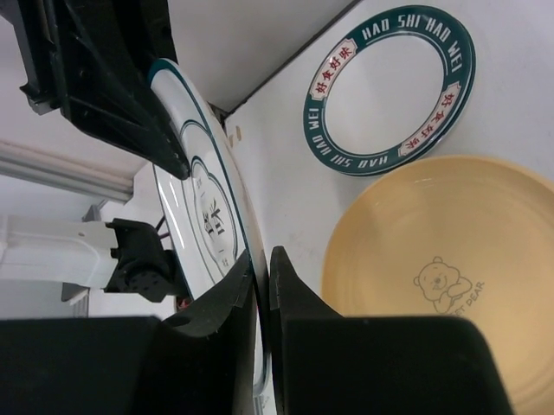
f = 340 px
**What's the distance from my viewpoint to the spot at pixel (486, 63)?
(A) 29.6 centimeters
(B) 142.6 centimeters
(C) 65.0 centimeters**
A

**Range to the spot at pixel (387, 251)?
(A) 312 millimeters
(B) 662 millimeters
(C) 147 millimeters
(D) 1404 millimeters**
A

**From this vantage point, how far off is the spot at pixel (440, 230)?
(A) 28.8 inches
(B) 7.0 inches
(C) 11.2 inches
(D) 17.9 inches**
C

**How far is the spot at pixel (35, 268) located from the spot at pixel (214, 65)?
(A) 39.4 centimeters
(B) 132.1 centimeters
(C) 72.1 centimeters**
A

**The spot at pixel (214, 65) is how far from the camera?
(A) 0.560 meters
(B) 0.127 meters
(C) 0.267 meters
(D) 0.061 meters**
A

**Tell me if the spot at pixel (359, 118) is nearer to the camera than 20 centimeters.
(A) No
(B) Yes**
A

